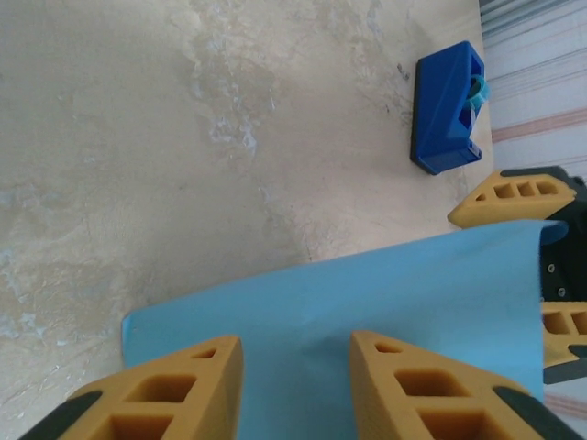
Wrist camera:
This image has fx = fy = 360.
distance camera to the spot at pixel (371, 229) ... 0.380 m
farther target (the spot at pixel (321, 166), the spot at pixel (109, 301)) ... the spot at pixel (321, 166)
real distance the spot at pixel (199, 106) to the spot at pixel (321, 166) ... 0.128 m
